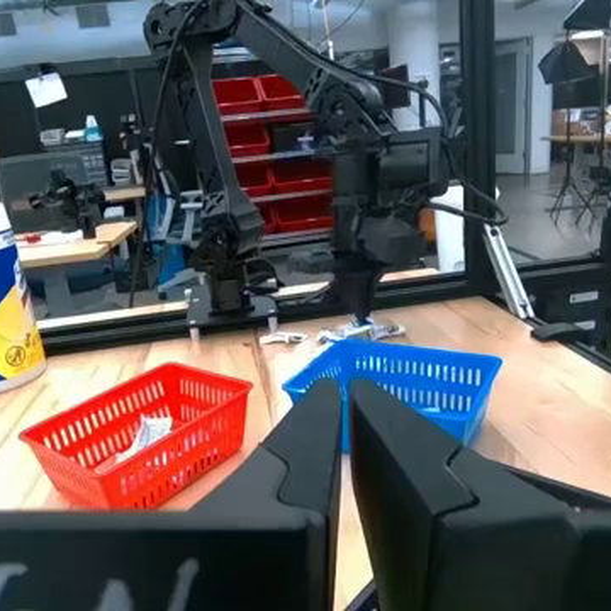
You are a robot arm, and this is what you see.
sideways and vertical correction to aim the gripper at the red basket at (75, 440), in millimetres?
191 to the left, then 196 down

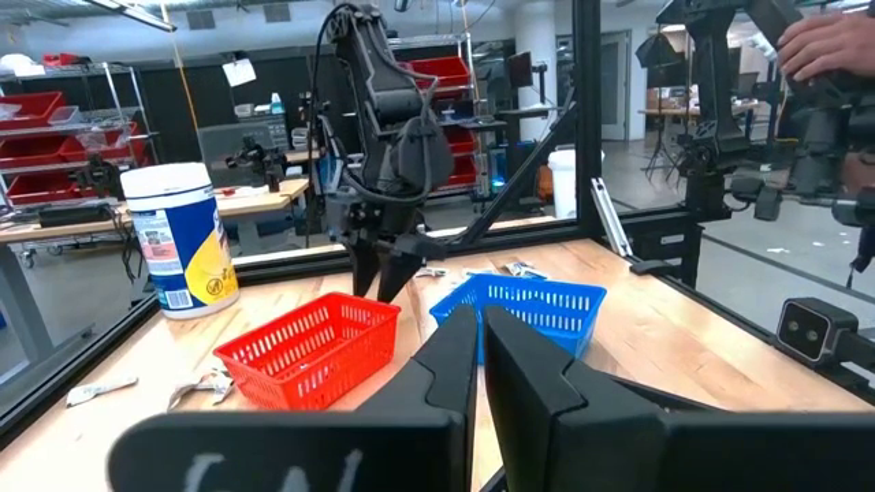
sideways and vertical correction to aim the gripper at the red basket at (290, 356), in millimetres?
171 to the left, then 210 down

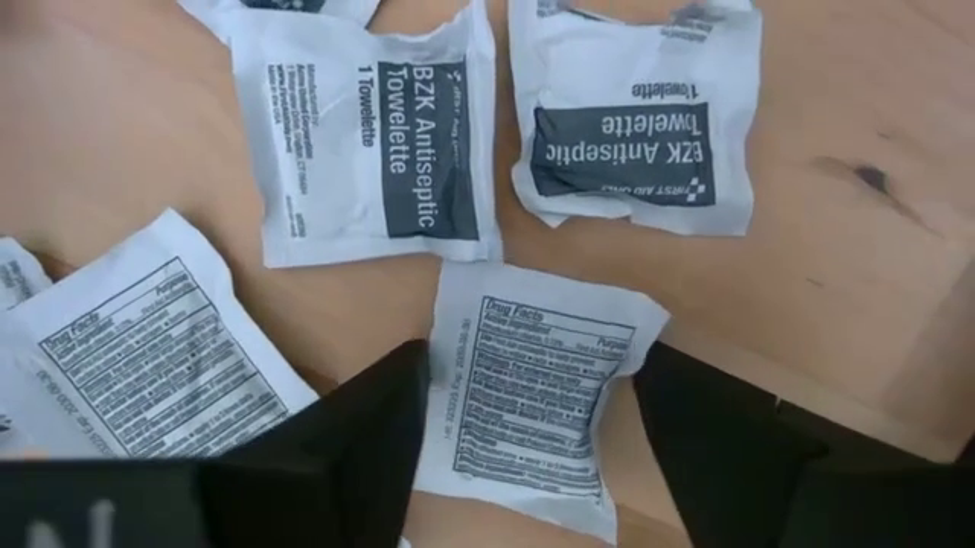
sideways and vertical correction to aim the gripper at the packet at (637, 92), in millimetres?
18 to the right, then 57 up

